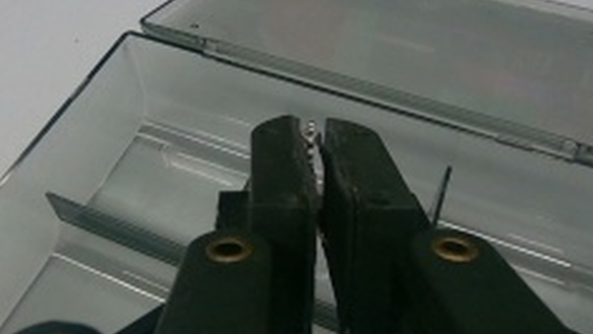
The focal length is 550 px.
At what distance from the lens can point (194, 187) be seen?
0.687ft

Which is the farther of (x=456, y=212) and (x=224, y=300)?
(x=456, y=212)

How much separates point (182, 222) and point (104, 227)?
0.091 feet

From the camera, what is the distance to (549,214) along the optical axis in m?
0.20

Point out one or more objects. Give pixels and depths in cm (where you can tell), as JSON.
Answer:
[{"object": "box", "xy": [109, 159], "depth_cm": 20.8}, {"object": "screw", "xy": [310, 134]}, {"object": "open lid", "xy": [433, 46], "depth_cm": 25.1}]

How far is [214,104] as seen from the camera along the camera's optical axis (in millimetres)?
223

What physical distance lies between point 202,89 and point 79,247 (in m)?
0.07

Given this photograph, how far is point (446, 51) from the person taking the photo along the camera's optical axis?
0.25 m

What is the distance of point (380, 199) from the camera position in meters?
0.08

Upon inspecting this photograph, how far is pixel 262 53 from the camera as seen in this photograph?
185mm

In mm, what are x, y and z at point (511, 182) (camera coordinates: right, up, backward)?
(74, -5, -195)

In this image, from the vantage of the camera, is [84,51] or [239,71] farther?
[84,51]

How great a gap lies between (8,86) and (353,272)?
0.713 feet

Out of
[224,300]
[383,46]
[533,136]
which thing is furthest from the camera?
[383,46]

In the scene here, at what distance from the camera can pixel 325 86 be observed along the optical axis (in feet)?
0.59

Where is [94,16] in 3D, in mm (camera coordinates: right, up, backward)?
(-103, 77, -267)

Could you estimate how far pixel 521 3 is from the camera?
271 mm

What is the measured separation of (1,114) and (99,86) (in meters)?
0.07
